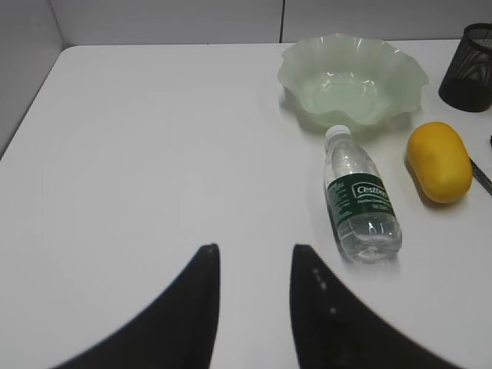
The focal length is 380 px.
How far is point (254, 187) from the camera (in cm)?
46.2
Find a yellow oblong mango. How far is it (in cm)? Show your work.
Pixel: (438, 161)
Endpoints: (422, 125), (458, 198)
Span in pixels = √((458 - 422)² + (198 - 125)²) = 81 px
True span ≈ 10.0 cm
Depth = focal length × true span / span in pixels = 380 × 10.0 / 81 = 46.9 cm
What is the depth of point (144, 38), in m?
0.68
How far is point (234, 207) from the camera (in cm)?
44.0
